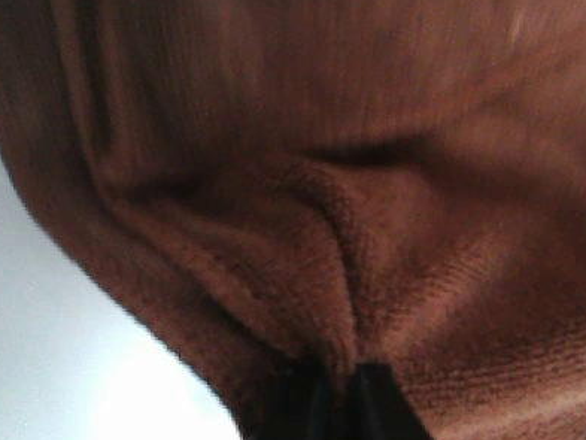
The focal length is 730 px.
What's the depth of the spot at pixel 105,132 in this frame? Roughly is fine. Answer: 14 centimetres
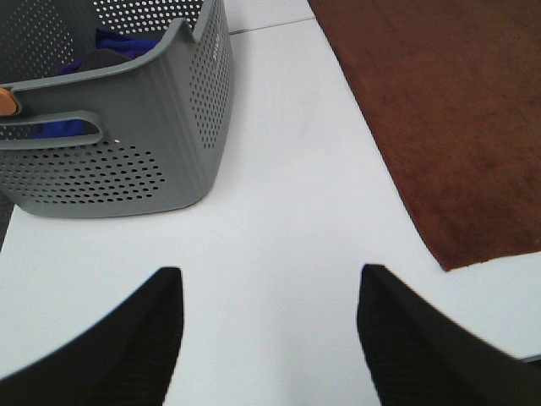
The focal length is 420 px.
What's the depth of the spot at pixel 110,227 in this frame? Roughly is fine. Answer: 46 centimetres
